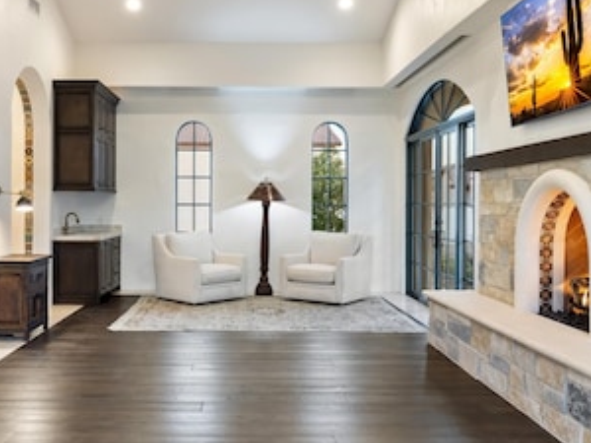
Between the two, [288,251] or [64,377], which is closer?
[64,377]

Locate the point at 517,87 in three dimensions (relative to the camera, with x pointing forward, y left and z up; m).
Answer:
(4.81, -1.66, 1.03)

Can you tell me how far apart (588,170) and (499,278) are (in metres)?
1.48

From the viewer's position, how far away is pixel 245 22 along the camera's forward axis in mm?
8134

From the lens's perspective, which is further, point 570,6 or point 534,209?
point 534,209

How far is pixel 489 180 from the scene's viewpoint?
216 inches

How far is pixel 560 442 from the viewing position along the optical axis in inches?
140

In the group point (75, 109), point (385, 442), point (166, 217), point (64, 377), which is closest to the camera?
point (385, 442)

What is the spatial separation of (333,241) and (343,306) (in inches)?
44.1

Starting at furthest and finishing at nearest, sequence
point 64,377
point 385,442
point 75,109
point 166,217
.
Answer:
point 166,217 > point 75,109 > point 64,377 > point 385,442

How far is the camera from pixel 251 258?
923 cm

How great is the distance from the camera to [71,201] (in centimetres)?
825

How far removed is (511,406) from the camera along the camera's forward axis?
13.5 ft

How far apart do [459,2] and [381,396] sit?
11.7ft

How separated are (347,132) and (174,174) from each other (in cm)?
274

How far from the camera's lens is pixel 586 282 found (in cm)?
453

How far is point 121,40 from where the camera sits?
835cm

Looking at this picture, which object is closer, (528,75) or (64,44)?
(528,75)

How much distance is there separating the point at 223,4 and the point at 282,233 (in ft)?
11.4

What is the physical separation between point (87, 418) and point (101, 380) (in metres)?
0.76

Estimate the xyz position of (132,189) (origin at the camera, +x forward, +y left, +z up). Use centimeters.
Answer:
(907, 252, 49)

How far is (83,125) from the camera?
7.52 meters

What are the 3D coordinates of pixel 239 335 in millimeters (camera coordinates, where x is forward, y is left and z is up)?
(5962, 576, -1118)
